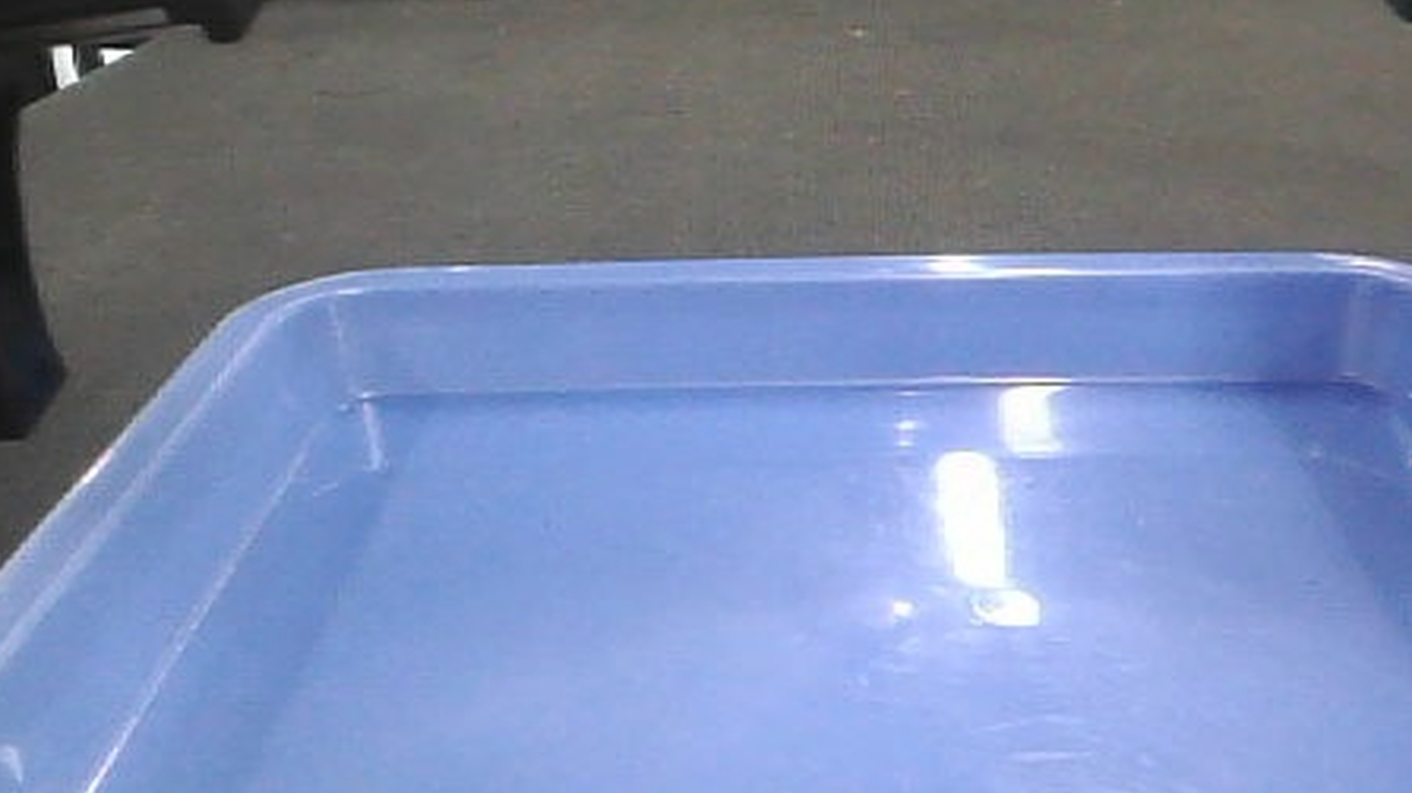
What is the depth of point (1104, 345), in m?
0.426
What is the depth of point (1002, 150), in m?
0.640
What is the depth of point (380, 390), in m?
0.427
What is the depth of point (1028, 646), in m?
0.317
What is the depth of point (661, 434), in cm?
40.9
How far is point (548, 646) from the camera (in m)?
0.319
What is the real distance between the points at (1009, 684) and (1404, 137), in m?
0.437
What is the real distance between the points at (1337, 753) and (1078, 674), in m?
0.050
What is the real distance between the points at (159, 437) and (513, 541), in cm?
8.1
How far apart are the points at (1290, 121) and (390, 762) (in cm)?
50.7
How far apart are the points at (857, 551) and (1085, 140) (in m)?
0.343
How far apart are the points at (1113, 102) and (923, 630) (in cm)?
43.2
